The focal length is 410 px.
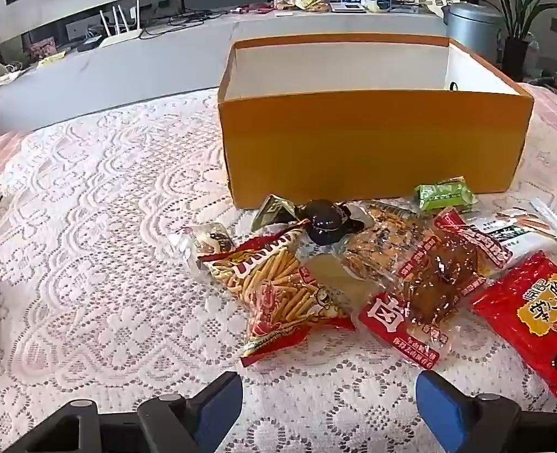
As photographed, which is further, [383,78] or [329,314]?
[383,78]

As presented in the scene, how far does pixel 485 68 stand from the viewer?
0.404 metres

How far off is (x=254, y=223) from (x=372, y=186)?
0.120 m

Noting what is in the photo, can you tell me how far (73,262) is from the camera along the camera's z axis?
0.367 meters

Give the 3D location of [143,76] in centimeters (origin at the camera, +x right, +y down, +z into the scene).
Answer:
(-61.6, -68.4, 168.5)

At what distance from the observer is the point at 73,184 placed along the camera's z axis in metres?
0.478

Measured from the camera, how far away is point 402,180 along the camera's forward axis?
1.245 feet

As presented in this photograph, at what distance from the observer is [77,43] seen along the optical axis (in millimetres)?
1714

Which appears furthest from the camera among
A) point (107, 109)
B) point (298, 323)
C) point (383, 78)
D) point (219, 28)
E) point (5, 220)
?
point (107, 109)

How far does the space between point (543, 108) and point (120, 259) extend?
67.2 cm

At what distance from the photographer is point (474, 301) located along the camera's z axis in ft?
0.876

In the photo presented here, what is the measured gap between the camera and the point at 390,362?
257 mm

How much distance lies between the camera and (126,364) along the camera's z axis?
275 mm

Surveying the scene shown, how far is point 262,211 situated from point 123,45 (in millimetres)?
1618

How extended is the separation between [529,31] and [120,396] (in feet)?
7.664

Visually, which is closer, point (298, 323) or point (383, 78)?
point (298, 323)

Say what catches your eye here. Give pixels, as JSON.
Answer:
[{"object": "lace cloth", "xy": [109, 223]}]

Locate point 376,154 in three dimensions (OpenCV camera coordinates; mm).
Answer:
(87, -66, 361)
